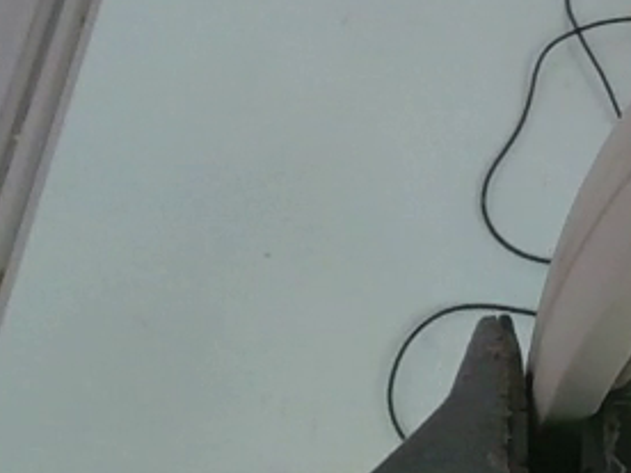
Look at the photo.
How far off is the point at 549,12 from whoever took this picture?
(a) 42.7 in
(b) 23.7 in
(b) 23.7 in
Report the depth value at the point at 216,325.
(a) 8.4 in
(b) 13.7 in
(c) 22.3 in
(c) 22.3 in
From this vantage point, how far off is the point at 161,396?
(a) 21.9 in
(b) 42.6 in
(a) 21.9 in
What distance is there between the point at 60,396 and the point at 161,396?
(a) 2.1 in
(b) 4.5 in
(a) 2.1 in
